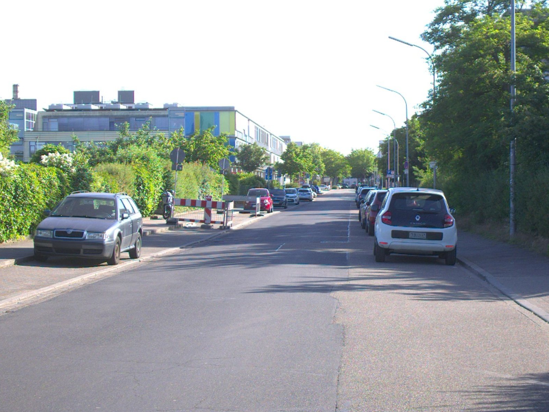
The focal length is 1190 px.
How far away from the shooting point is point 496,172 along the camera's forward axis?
4200 centimetres

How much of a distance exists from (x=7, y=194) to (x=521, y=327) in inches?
677

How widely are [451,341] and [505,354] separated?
94 cm

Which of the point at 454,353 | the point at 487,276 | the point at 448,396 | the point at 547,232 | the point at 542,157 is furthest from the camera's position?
the point at 542,157

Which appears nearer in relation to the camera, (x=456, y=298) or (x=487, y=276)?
(x=456, y=298)

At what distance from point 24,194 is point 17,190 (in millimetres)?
553

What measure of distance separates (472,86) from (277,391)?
99.2 feet

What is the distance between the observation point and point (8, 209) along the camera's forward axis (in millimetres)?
28532

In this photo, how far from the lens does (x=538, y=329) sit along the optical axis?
13558 millimetres

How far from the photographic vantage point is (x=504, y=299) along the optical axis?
17521mm

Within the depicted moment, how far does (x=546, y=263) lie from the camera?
24477 mm

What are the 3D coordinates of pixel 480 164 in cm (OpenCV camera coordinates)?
(763, -152, 4397)

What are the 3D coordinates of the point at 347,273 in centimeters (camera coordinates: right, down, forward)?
(132, 120, 2148)

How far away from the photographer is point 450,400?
8428 millimetres

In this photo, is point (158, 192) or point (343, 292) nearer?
point (343, 292)

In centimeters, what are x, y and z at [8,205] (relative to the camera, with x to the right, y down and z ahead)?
(-639, -1, 2852)

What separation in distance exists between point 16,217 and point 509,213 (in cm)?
1373

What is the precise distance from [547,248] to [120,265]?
9.80 m

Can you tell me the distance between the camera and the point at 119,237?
79.4 ft

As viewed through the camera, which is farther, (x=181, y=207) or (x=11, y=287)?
(x=181, y=207)

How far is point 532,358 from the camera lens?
10.9 m

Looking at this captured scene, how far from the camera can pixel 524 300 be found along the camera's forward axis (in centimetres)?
1744

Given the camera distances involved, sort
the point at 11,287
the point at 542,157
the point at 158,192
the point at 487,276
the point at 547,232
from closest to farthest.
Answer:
the point at 11,287 < the point at 487,276 < the point at 547,232 < the point at 542,157 < the point at 158,192
